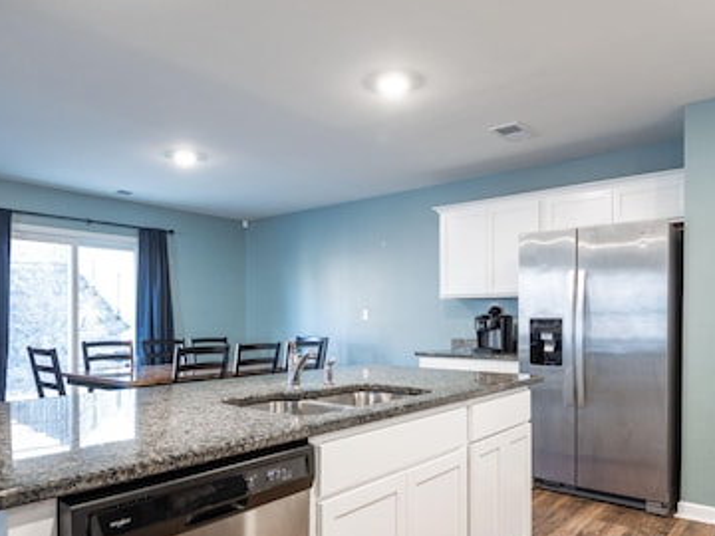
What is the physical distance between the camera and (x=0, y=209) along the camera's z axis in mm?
4984

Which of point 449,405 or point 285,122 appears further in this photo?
point 285,122

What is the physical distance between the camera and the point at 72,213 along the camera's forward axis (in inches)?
218

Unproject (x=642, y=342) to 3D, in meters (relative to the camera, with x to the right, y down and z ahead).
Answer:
(1.72, 0.46, 3.50)

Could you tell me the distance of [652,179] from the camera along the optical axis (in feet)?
12.9

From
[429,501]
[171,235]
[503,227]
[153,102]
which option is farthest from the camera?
[171,235]

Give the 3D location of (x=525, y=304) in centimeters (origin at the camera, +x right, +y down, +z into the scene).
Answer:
(117, 27, 405)

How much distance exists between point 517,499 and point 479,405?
61cm

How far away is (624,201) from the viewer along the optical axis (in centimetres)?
404

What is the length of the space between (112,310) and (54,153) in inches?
82.1

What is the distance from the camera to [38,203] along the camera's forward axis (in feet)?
17.4

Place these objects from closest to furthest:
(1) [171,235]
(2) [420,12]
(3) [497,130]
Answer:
1. (2) [420,12]
2. (3) [497,130]
3. (1) [171,235]

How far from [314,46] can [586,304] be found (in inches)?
92.1

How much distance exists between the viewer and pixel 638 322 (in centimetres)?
352

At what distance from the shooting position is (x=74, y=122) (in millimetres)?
3636

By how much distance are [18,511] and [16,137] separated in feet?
12.0

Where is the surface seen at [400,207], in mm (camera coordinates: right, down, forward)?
(423, -595, 5834)

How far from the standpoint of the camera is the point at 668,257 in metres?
3.44

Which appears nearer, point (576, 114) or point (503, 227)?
point (576, 114)

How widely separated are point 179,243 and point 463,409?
501cm

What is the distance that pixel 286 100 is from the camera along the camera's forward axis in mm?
3332

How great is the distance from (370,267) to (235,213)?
6.07ft

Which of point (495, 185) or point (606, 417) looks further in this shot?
point (495, 185)
